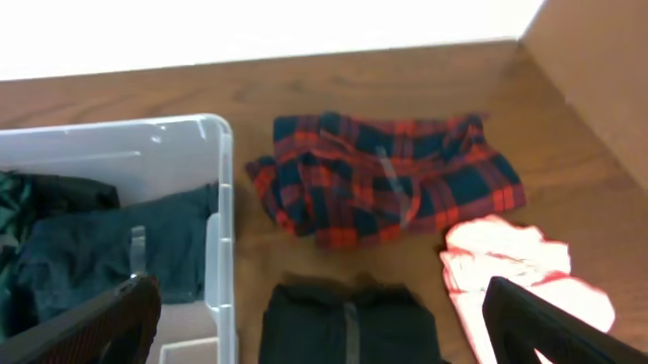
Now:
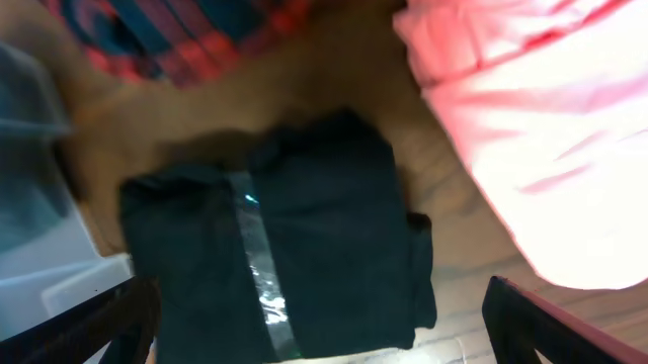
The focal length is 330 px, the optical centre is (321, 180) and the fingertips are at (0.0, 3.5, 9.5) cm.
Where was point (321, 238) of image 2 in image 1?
[391, 355]
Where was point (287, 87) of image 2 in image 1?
[374, 267]
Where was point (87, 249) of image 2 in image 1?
[228, 317]
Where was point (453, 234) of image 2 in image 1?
out of view
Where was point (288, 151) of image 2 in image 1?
[379, 301]
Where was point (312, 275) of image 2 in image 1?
out of view
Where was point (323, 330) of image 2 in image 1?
out of view
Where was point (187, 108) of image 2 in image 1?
[312, 259]
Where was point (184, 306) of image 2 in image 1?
out of view
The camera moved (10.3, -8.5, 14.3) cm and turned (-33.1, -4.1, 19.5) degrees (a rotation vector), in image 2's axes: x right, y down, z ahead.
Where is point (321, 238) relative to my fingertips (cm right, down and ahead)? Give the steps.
Same point in image 1: (391, 355)
Lens distortion: small
Without the rotation = (391, 355) rotated by (33.1, 4.1, -19.5) degrees = (428, 121)
Disparity in y = 121 - 238 = -117 px
Pixels from centre = 121 - 180 = -59 px
Depth = (focal length · move down - pixels from centre · move ahead) / disparity = (330 · (-8.5) - (-59) · 14.3) / (-117) = (-2805 - (-843.7)) / (-117) = -1961.3 / (-117) = 16.8 cm
Right of the camera = (x - centre x) · depth / focal length = (321 - 321) · 16.8 / 330 = 0.0 cm
Down from the camera = (y - centre y) · depth / focal length = (238 - 180) · 16.8 / 330 = 3.0 cm
Offset = (right, down, depth) - fingertips = (0.0, 3.0, 16.8) - (0.0, 3.5, 9.5) = (0.0, -0.5, 7.3) cm
Between the fingers? no
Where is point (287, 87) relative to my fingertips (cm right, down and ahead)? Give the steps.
Same point in image 1: (374, 267)
Lens distortion: small
Without the rotation = (374, 267) rotated by (33.1, 4.1, -19.5) degrees = (394, 45)
Disparity in x = 394 - 287 = 107 px
Pixels from centre = 394 - 321 = 73 px
Depth = (focal length · move right - pixels from centre · move ahead) / disparity = (330 · 10.3 - 73 · 14.3) / 107 = (3399 - 1043.9) / 107 = 2355.1 / 107 = 22.0 cm
Right of the camera = (x - centre x) · depth / focal length = (287 - 321) · 22.0 / 330 = -2.3 cm
Down from the camera = (y - centre y) · depth / focal length = (87 - 180) · 22.0 / 330 = -6.2 cm
Offset = (right, down, depth) - fingertips = (-2.3, -6.2, 22.0) - (0.0, 3.5, 9.5) = (-2.3, -9.7, 12.5) cm
Between the fingers? no
